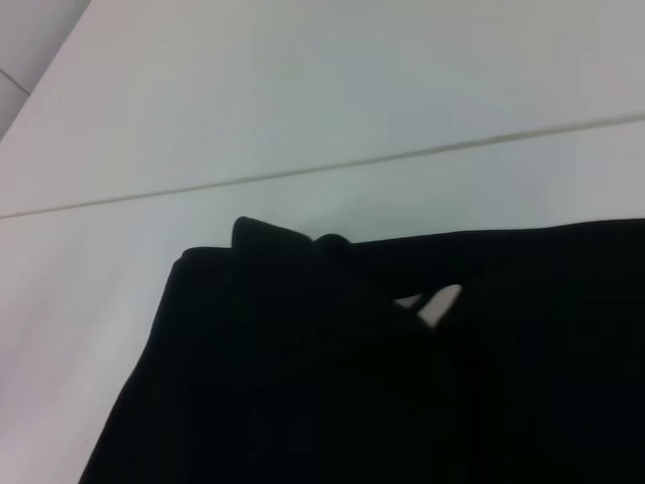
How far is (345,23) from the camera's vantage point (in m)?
0.461

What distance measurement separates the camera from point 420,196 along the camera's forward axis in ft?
1.062

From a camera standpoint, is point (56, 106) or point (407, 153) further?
point (56, 106)

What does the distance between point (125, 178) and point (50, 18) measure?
42.1 cm

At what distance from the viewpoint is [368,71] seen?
41.1cm

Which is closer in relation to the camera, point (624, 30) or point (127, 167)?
point (624, 30)

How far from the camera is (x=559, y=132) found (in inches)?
11.79

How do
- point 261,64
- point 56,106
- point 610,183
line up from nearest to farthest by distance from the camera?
1. point 610,183
2. point 261,64
3. point 56,106

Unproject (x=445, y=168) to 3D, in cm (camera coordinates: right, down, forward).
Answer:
(6.2, -4.0, 32.5)

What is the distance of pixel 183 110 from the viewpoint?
519 millimetres

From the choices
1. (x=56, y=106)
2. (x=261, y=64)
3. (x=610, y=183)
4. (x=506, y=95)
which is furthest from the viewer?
(x=56, y=106)

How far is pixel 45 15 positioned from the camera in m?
0.788

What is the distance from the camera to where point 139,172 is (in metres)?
0.498

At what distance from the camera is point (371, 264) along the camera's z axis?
303 millimetres

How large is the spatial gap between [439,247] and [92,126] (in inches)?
17.12

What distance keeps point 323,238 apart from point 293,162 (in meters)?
0.082

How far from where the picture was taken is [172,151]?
489 mm

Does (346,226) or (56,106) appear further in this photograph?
(56,106)

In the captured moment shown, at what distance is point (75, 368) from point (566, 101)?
0.332 meters

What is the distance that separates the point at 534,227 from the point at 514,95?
3.52 inches

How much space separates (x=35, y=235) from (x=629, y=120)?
46.5 cm

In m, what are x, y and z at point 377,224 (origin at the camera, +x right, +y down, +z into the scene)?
(0.026, -0.011, 0.328)

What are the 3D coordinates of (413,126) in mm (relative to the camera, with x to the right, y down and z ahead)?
(49, -69, 357)
